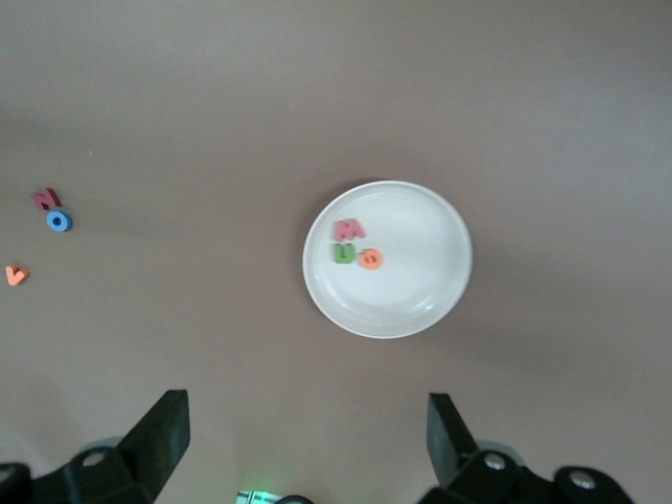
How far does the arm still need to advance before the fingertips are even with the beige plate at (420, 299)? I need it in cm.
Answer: 34.7
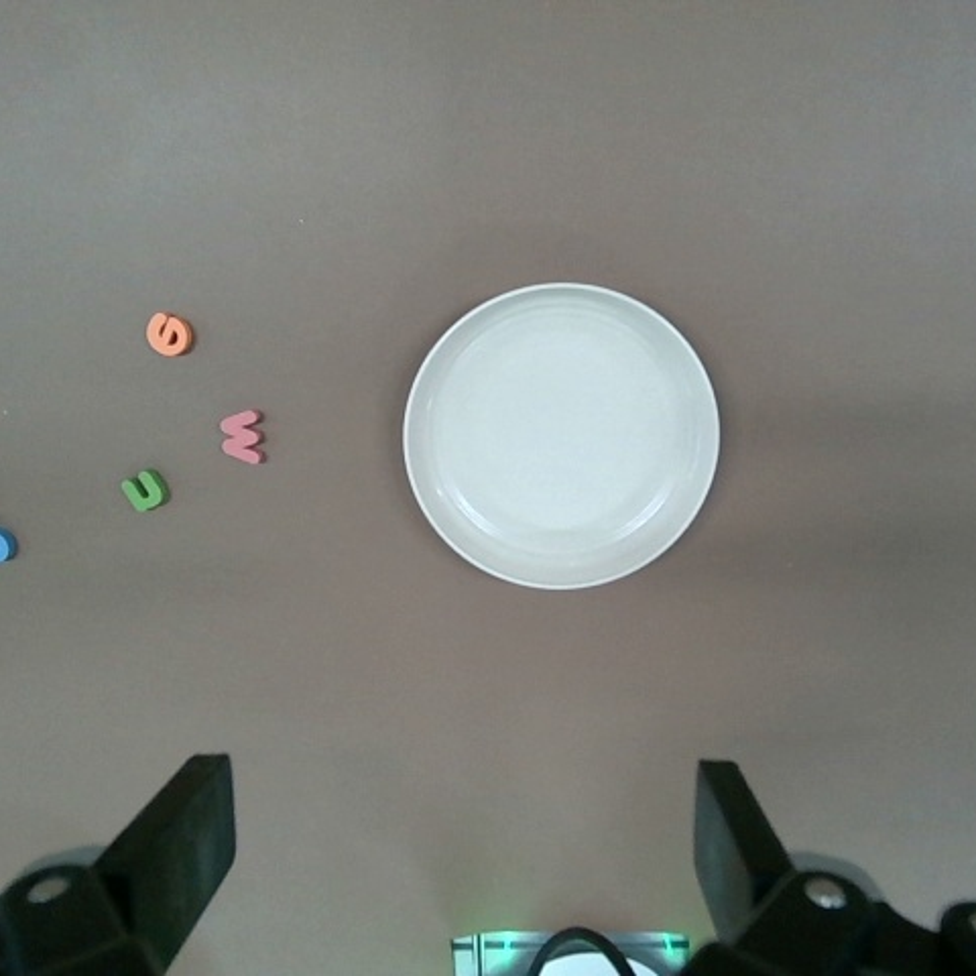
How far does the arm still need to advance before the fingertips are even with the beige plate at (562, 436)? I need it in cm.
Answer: 36.0
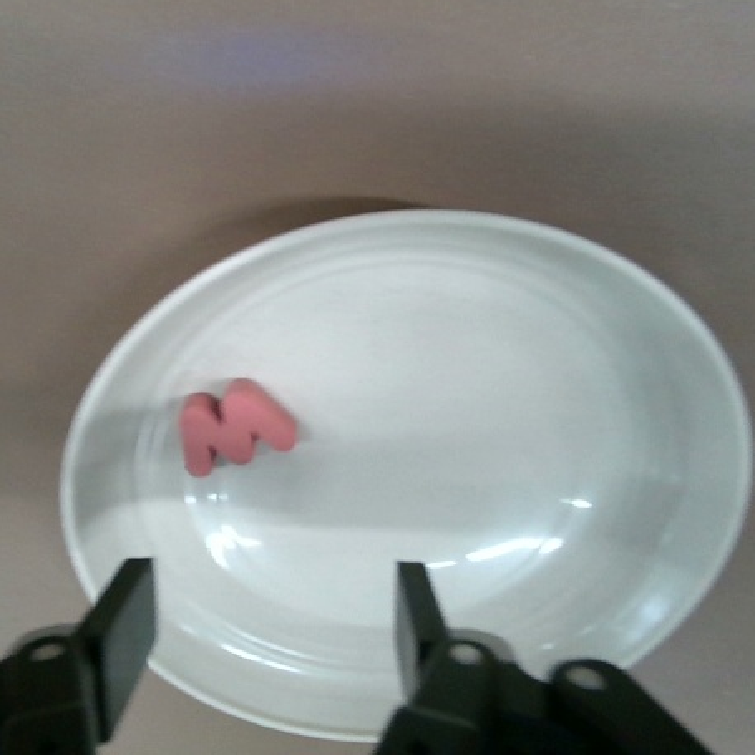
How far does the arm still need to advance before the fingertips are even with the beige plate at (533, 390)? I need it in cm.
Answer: 3.0
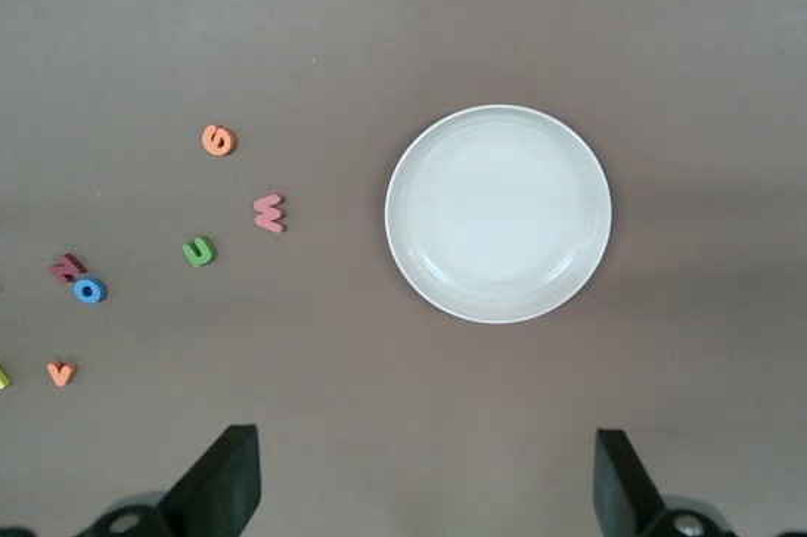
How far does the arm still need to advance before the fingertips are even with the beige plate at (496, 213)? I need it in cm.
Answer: 36.4
